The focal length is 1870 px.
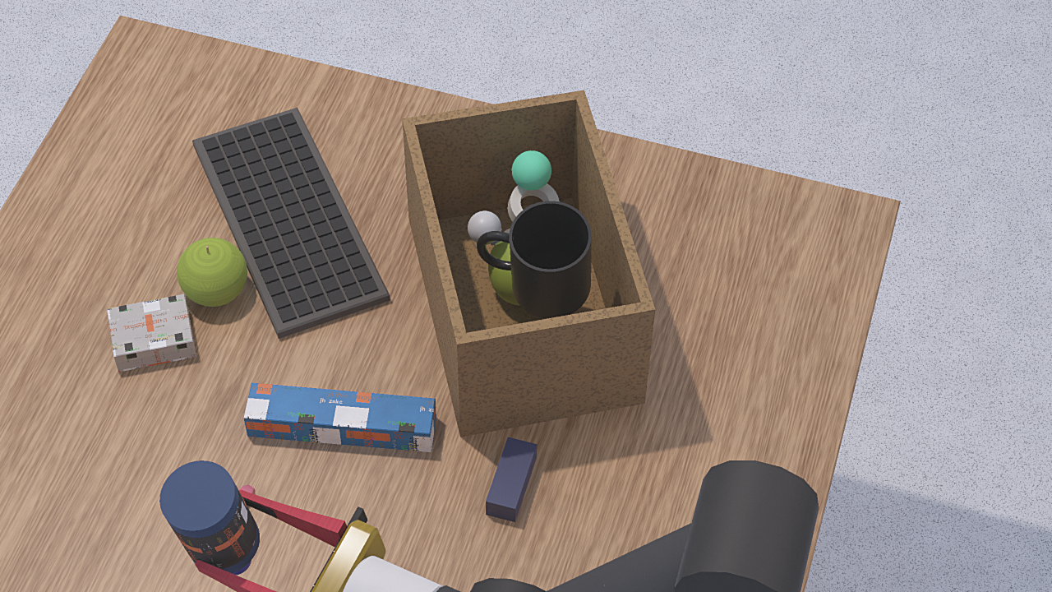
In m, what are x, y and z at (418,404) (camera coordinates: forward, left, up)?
(1.936, 0.111, -0.112)

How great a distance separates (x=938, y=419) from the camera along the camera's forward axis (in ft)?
8.955

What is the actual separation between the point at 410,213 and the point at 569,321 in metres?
0.331

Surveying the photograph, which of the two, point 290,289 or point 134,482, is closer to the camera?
point 134,482

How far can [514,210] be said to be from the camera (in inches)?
79.47

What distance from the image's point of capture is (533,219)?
1.932 metres

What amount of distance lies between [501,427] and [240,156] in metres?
0.472

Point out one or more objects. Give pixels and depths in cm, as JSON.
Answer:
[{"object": "bottle", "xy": [210, 515], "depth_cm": 154.2}, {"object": "ball", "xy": [483, 224], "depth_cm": 197.8}]

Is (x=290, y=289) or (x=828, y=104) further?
(x=828, y=104)

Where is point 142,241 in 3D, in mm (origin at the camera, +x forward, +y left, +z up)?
(2106, 433, 62)

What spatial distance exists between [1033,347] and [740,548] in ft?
5.236

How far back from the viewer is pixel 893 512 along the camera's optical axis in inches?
103.80

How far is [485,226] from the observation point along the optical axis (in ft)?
6.488

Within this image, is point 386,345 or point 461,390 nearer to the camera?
point 461,390

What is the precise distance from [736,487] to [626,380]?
1.880ft

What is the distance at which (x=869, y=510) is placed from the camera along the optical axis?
2638 millimetres

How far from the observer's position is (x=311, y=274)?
205.9 centimetres

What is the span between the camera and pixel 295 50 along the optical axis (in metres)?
3.156
